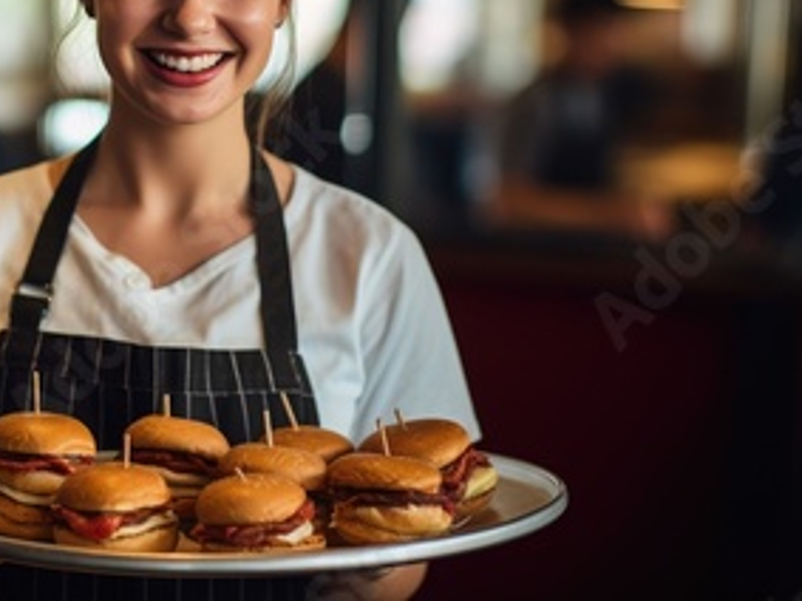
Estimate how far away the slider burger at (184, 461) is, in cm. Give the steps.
Opposite edges: (126, 432), (193, 509)
Physical span ≈ 8.1 cm
Span in pixels = √((193 − 126)² + (509 − 432)²) = 102 px
Focal length ≈ 2010 px
Depth = focal length × physical span / span in pixels = 2010 × 8.1 / 102 = 159.6 cm
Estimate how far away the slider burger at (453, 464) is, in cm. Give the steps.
Opposite edges: (378, 426), (490, 498)
Physical span ≈ 10.7 cm
Span in pixels = √((490 − 378)² + (498 − 426)²) = 133 px
Depth = focal length × physical span / span in pixels = 2010 × 10.7 / 133 = 161.7 cm
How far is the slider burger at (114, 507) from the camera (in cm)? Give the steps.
Opposite edges: (52, 507), (174, 507)
Physical span ≈ 9.1 cm
Span in pixels = 174 − 52 = 122 px
Depth = focal length × physical span / span in pixels = 2010 × 9.1 / 122 = 149.9 cm
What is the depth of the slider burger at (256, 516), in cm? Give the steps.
Opposite edges: (193, 512), (316, 512)
Physical span ≈ 9.1 cm
Span in pixels = 316 − 193 = 123 px
Depth = focal length × physical span / span in pixels = 2010 × 9.1 / 123 = 148.7 cm
